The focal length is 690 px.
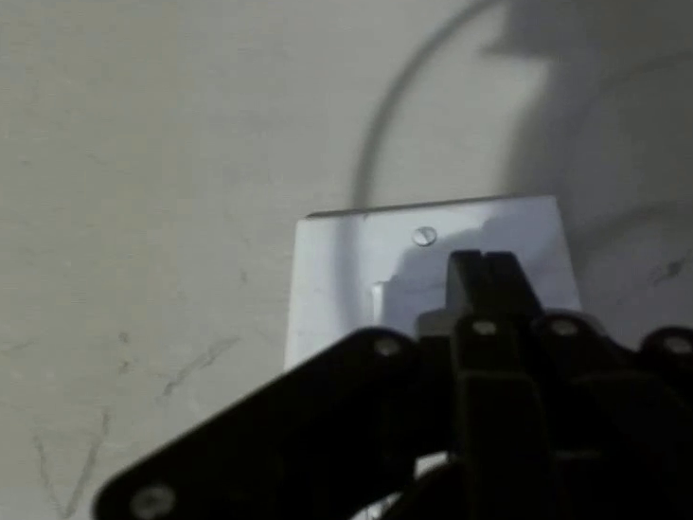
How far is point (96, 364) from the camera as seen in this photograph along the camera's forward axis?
0.668 ft

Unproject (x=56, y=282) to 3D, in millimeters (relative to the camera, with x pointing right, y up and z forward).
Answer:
(-92, -7, 224)

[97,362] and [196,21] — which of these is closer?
[97,362]

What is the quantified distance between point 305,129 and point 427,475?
6.75 inches

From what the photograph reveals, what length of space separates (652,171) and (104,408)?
0.174 metres

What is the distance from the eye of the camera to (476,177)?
21.9 centimetres

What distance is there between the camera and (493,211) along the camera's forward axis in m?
0.206

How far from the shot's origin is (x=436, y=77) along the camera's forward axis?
25.1 centimetres

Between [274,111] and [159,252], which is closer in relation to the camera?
[159,252]

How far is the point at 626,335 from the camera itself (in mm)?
179

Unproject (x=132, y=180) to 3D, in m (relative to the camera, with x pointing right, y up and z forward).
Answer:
(-0.076, 0.028, 0.247)

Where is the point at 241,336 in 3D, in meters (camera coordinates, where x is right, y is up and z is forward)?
(-0.030, -0.022, 0.200)

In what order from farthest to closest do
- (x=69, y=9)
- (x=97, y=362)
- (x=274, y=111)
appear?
(x=69, y=9)
(x=274, y=111)
(x=97, y=362)

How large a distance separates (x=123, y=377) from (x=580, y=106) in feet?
0.551

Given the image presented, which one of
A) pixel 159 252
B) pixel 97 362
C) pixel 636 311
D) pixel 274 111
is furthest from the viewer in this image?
pixel 274 111

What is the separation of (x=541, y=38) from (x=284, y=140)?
0.103 metres

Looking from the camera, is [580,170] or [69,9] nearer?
[580,170]

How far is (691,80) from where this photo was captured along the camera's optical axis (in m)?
0.228

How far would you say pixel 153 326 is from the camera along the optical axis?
0.208 metres

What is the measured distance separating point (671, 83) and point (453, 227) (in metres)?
0.095

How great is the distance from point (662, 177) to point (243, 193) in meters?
0.132

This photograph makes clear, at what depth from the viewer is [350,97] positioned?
0.253 m

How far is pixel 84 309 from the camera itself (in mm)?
216
